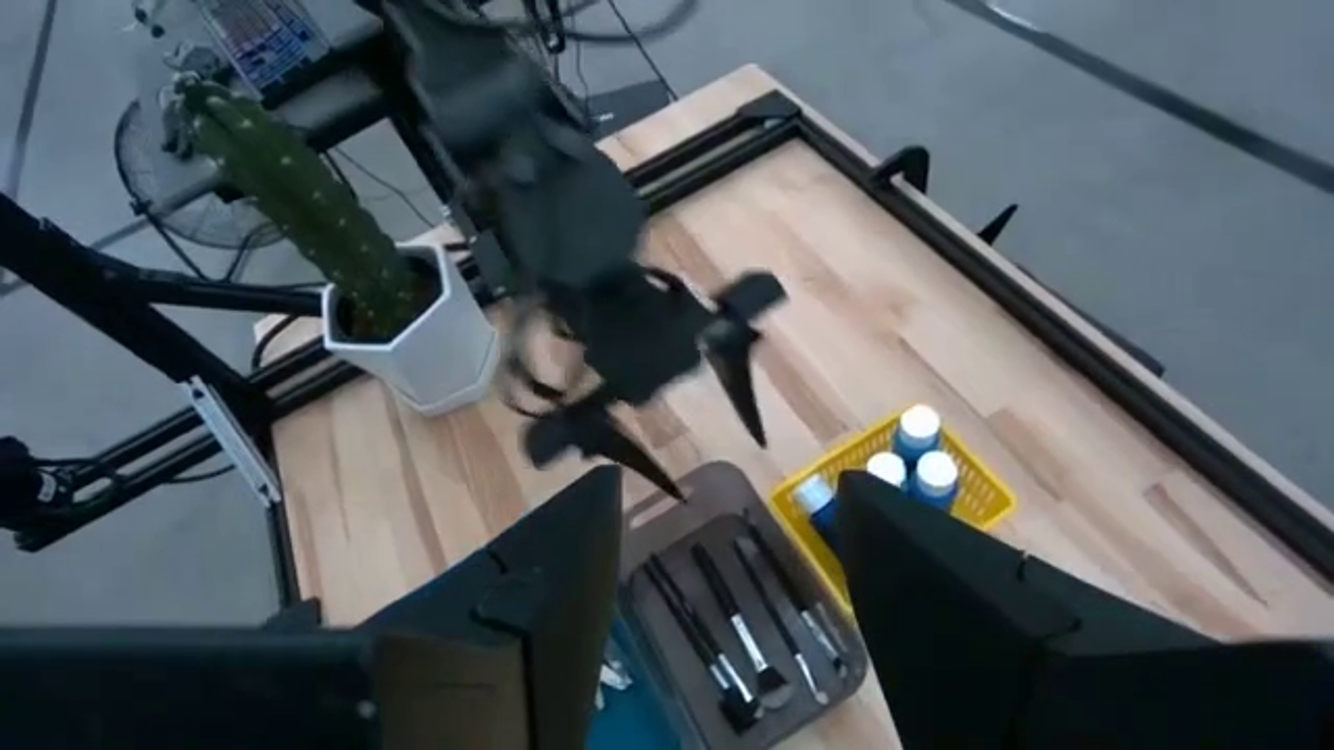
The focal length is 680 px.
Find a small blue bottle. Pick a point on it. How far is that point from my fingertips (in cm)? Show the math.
Where the fingertips would meet: at (732, 494), depth ≈ 10.9 cm
Small blue bottle: at (913, 440), depth ≈ 49.7 cm
Ahead = object depth − fingertip depth = 49.7 − 10.9 = 38.8 cm
Right of the fingertips ≈ 17.1 cm
Down from the fingertips ≈ 2.7 cm
Total distance = √(ahead² + right² + down²) = √(38.8² + 17.1² + 2.7²) = 42.5 cm
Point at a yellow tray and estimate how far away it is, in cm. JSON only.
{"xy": [984, 503], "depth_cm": 51.9}
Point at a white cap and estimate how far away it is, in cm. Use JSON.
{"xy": [939, 471], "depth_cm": 47.5}
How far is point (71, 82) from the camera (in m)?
3.660
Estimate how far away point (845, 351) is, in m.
0.668
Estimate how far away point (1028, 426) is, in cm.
58.6
